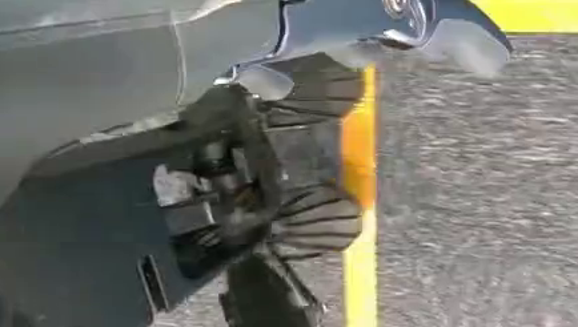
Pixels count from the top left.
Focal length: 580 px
The camera depth at pixel (500, 208) is 81 centimeters.
The Euclidean distance from pixel (549, 270) to pixel (329, 190) measures 35 centimeters.
In camera coordinates, pixel (424, 71) has a depth of 78 centimeters.
The distance from the camera to pixel (560, 160) is 77 centimeters.
The 3D distance between pixel (524, 165) and pixel (560, 160) comes to 5 centimeters.
